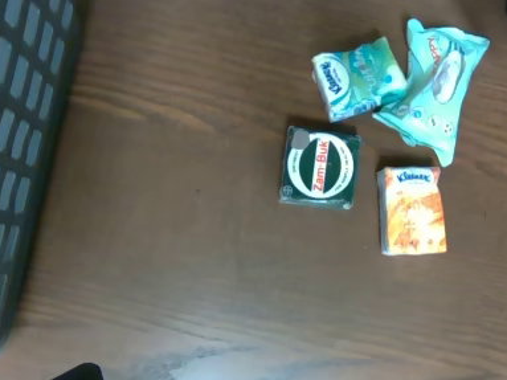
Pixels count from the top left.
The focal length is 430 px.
Q1. Tell me how far into the scene the teal wipes pack @ (x=440, y=85) sits, measured from the camera. Answer in mm. Answer in a sentence.
A1. Seen from the camera, the teal wipes pack @ (x=440, y=85) lies at a depth of 365 mm.

Q2. Looking at this photo, what's the depth of the green tissue pack @ (x=356, y=76)? Answer in mm. Answer in a sentence.
A2. The distance from the camera to the green tissue pack @ (x=356, y=76) is 357 mm.

Q3. Give the pixel coordinates of the dark green Zam-Buk box.
A3. (x=322, y=167)

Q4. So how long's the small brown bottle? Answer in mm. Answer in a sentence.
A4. I can't spot any small brown bottle.

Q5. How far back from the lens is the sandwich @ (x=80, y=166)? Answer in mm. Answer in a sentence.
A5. No sandwich in view, so I can't say.

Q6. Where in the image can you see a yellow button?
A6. I don't see a yellow button.

